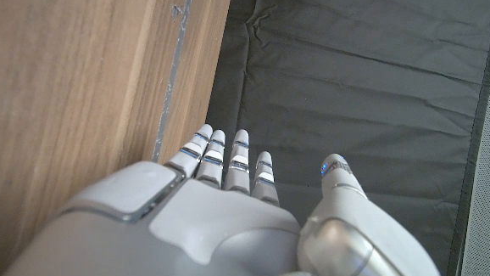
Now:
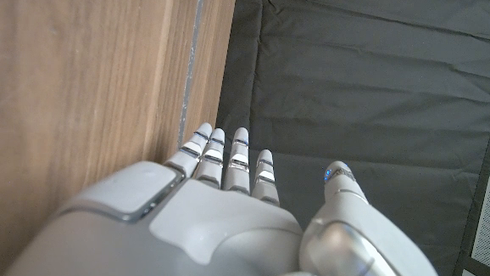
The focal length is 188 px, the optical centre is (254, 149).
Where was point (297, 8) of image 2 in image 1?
[282, 43]
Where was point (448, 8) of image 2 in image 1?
[420, 50]
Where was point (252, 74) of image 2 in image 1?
[237, 102]
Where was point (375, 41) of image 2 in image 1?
[355, 76]
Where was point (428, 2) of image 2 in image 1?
[401, 43]
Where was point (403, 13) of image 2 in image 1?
[379, 52]
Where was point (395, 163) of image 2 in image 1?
[378, 192]
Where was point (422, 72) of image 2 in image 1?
[399, 106]
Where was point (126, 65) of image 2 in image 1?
[82, 115]
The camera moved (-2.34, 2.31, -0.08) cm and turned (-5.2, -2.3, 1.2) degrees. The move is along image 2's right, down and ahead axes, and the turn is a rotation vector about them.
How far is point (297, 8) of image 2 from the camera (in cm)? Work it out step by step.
In image 1: (282, 43)
Lens distortion: small, but non-square pixels can throw off triangulation
Depth ≈ 51.6 cm
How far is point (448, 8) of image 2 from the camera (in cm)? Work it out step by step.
In image 1: (420, 50)
Lens distortion: small, but non-square pixels can throw off triangulation
Depth ≈ 53.5 cm
